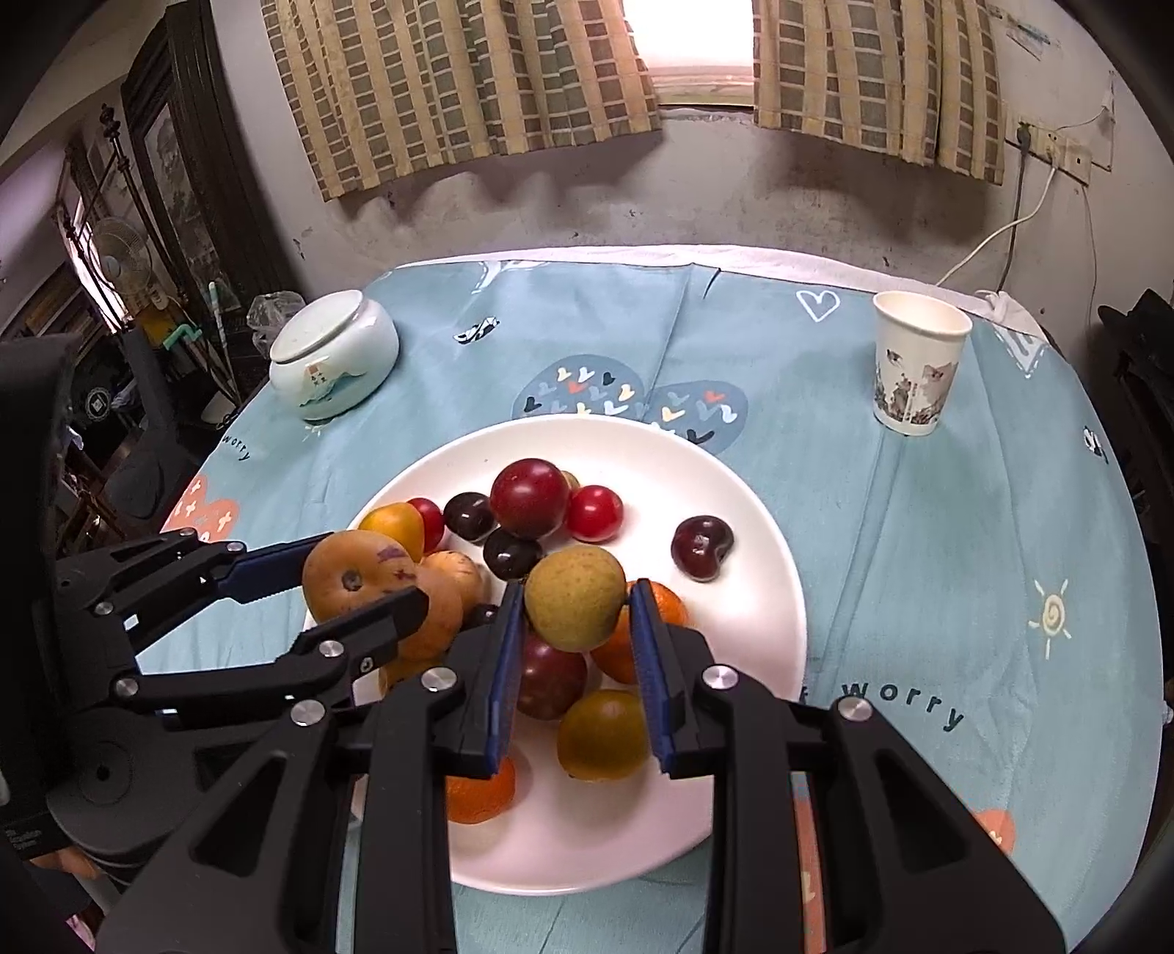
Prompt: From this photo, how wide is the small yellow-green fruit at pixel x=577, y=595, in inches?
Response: 1.0 inches.

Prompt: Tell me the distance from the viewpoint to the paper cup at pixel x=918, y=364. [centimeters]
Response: 21.2 centimeters.

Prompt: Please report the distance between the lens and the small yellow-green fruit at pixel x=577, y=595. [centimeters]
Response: 10.7 centimeters.

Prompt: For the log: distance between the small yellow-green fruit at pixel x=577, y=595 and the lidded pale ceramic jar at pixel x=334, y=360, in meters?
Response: 0.341 meters.

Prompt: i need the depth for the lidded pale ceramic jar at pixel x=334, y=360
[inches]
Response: 13.4 inches.

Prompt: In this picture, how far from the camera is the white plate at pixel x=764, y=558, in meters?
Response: 0.197 meters.

